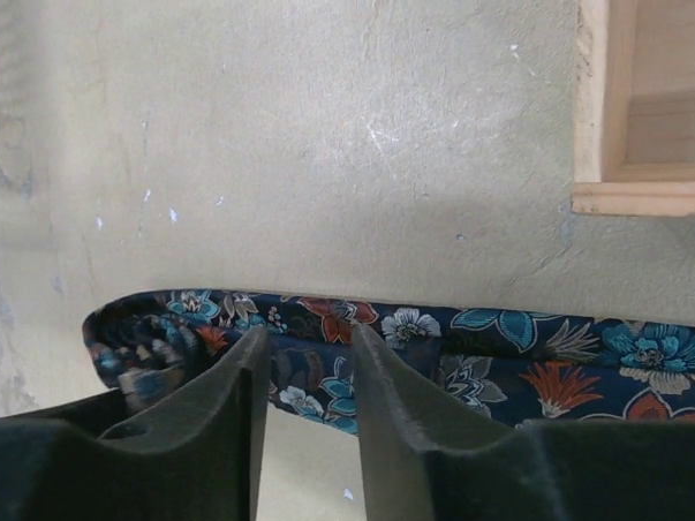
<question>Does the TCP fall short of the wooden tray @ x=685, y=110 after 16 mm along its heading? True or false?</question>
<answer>true</answer>
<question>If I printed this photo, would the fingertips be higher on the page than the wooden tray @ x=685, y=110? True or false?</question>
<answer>False.</answer>
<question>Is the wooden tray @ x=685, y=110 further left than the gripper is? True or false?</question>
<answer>false</answer>
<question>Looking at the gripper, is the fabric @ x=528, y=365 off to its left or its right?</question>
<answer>The fabric @ x=528, y=365? right.</answer>
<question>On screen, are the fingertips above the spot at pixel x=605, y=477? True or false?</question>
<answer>True.</answer>
